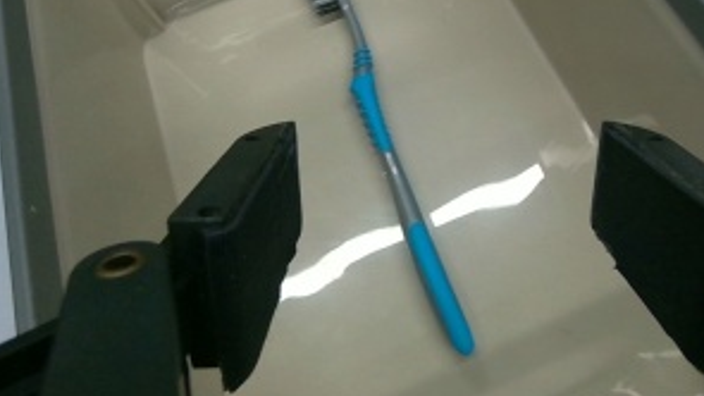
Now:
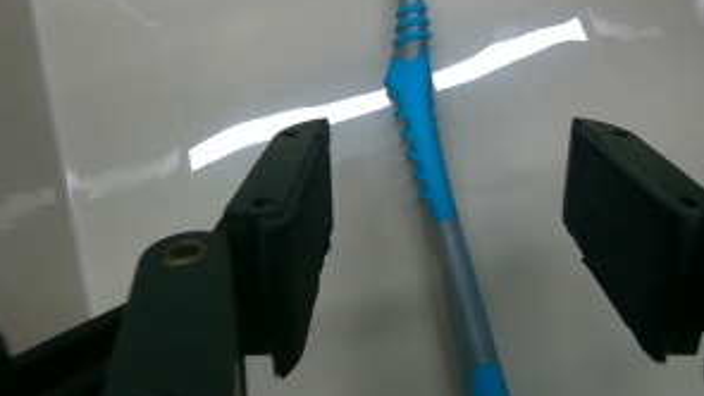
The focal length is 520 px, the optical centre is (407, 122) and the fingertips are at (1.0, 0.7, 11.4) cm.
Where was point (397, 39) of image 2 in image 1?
[354, 66]
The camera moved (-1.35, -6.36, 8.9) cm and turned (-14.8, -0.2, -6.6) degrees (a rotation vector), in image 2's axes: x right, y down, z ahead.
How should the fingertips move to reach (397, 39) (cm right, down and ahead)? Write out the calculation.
Same point in image 1: (354, 66)
Lens distortion: small
Corrected for the turn = (354, 66) rotated by (14.8, 0.2, 6.6) degrees = (368, -83)
Shift in y = -83 - 39 = -122 px
Pixels from centre = -83 - 122 = -205 px
Depth = (focal length * move down - pixels from centre * move ahead) / shift = (520 * (-6.36) - (-205) * 8.9) / (-122) = (-3307.2 - (-1824.5)) / (-122) = -1482.7 / (-122) = 12.2 cm
Right of the camera = (x - centre x) * depth / focal length = (397 - 407) * 12.2 / 520 = -0.2 cm
Down from the camera = (y - centre y) * depth / focal length = (39 - 122) * 12.2 / 520 = -1.9 cm
From the fingertips = (right, down, depth) - fingertips = (-0.2, -1.9, 12.2) - (1.0, 0.7, 11.4) = (-1.2, -2.6, 0.8) cm
Is that point where the fingertips would close? no
